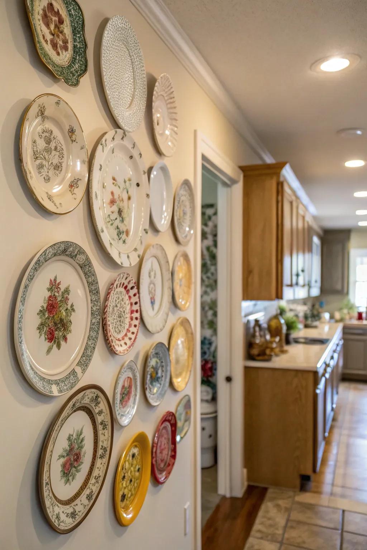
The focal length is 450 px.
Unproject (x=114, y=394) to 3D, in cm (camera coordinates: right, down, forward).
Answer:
(-21, 36, 134)

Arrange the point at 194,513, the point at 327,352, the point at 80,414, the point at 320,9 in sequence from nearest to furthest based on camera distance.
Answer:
the point at 80,414 → the point at 320,9 → the point at 194,513 → the point at 327,352

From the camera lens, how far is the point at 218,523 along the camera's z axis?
2.64 metres

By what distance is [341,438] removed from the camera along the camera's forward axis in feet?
13.9

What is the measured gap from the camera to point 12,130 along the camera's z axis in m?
0.94

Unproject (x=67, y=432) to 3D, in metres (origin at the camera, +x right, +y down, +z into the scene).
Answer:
(-0.29, 0.39, 1.13)

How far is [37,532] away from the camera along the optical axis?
3.34 ft

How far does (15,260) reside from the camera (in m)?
0.96

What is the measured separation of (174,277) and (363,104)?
1554mm

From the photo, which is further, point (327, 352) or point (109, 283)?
point (327, 352)

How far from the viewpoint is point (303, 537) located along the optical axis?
2.50 m

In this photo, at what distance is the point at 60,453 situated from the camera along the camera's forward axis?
1.10m

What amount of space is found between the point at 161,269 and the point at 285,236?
5.72 ft

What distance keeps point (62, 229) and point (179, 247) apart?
2.79 ft

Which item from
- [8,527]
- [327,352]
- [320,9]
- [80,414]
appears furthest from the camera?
[327,352]

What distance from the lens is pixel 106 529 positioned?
52.0 inches

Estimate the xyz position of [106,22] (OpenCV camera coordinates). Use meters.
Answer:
(-0.23, -0.74, 1.33)

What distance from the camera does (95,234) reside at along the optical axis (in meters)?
1.26

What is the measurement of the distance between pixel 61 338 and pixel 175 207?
89cm

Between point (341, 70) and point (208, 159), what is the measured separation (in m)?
0.73

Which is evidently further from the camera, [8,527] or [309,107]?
[309,107]

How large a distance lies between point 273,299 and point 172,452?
4.67 ft

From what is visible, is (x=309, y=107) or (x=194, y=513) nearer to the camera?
(x=194, y=513)
